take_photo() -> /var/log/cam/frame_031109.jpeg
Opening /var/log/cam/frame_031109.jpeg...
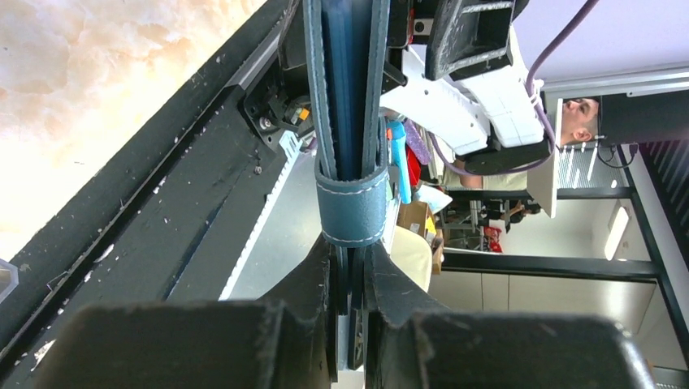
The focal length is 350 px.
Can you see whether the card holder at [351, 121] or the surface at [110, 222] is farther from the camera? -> The surface at [110, 222]
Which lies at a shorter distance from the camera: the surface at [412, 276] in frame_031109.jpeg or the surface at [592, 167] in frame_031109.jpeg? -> The surface at [412, 276] in frame_031109.jpeg
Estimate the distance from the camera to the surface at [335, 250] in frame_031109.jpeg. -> Roughly 11.2 centimeters
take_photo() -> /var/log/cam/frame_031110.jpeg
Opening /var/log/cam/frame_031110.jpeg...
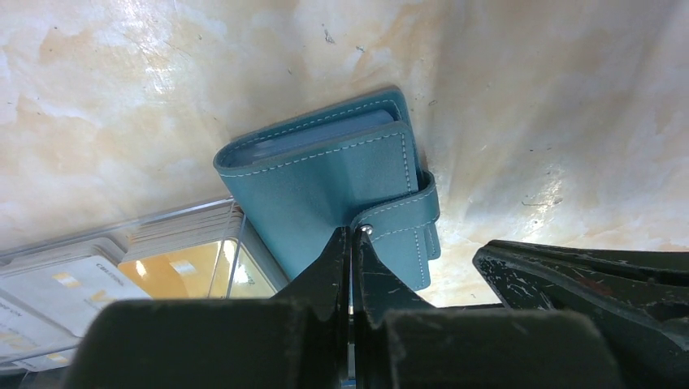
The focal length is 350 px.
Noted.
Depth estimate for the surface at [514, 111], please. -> Roughly 14.1 centimeters
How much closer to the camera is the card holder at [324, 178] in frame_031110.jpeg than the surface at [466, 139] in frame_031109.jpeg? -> 35.1 centimeters
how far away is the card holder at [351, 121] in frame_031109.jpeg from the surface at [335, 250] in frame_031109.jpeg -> Roughly 4.5 centimeters
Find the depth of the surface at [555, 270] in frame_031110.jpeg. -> Roughly 12.2 centimeters
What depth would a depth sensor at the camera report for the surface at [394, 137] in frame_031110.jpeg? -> Roughly 12.6 centimeters
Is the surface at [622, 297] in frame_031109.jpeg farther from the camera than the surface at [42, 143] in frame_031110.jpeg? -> Yep
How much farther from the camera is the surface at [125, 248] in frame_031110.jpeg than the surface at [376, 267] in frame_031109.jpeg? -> 7.3 centimeters
